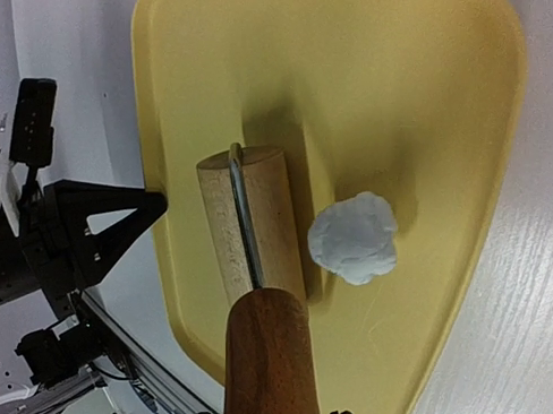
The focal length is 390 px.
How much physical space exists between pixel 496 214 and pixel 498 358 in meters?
0.07

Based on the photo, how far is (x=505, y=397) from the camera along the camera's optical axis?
147 millimetres

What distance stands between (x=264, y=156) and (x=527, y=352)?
143mm

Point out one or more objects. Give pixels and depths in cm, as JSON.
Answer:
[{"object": "dough", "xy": [351, 239], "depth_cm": 15.2}, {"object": "wooden roller", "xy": [258, 229], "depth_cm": 16.7}, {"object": "yellow board", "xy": [380, 72], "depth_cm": 14.3}]

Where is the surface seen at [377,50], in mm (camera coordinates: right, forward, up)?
(39, 140, 61)

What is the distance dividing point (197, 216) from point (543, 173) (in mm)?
211

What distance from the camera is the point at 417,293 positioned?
0.543ft

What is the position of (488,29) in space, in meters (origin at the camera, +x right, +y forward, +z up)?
(0.071, 0.109, 0.061)

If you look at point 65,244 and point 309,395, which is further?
point 65,244

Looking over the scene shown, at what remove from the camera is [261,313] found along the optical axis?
115mm

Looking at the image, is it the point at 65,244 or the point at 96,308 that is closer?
the point at 65,244

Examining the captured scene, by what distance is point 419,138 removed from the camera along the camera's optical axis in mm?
142

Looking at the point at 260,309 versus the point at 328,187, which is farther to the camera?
the point at 328,187

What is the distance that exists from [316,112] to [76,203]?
6.26 inches

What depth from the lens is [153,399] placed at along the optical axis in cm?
52.5

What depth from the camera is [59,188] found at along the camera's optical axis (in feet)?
0.77

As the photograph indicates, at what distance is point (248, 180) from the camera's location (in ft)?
0.53

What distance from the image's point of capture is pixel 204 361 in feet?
1.10
